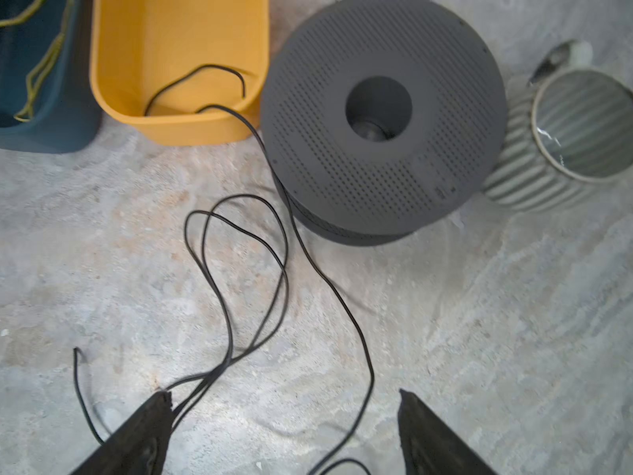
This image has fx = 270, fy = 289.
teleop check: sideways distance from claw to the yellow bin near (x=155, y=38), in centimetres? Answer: left 14.4
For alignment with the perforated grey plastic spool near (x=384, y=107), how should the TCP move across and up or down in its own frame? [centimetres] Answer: right 9.9 and up 9.0
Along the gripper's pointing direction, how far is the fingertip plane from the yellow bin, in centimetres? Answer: 32.7
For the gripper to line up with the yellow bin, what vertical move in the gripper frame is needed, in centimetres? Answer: up 15.9
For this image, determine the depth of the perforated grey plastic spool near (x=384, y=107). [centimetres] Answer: 24.9
